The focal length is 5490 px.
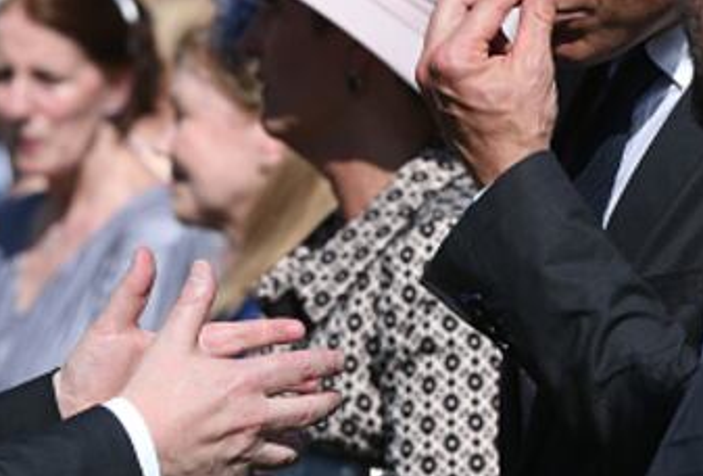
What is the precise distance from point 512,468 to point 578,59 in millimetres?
490

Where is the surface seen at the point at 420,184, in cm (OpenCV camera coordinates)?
(10, -8, 797)

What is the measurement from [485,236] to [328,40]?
84.1 inches

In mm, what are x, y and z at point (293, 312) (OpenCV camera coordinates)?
(-86, 109, 8050)

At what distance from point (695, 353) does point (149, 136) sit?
7.25 metres

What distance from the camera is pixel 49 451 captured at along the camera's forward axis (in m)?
5.67

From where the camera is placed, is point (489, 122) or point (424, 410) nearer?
point (489, 122)

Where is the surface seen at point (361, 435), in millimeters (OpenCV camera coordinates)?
(15, 276, 7698)

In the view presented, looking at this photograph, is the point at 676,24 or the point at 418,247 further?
the point at 418,247

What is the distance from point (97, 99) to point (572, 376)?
254 inches

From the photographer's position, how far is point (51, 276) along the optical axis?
11.7 m

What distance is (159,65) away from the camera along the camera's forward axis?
1272 cm

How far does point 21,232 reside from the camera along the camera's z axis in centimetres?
1252

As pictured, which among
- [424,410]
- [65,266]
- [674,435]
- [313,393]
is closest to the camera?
[674,435]

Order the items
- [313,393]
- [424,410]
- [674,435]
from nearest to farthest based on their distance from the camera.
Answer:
[674,435] < [313,393] < [424,410]

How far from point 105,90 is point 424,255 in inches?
185

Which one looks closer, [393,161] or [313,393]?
[313,393]

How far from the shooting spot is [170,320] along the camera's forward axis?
6.00 meters

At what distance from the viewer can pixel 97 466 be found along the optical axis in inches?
224

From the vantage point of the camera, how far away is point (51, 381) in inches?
262

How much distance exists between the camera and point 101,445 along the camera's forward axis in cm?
573

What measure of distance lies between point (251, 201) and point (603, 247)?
17.4ft

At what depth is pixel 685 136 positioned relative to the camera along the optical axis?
6304 millimetres
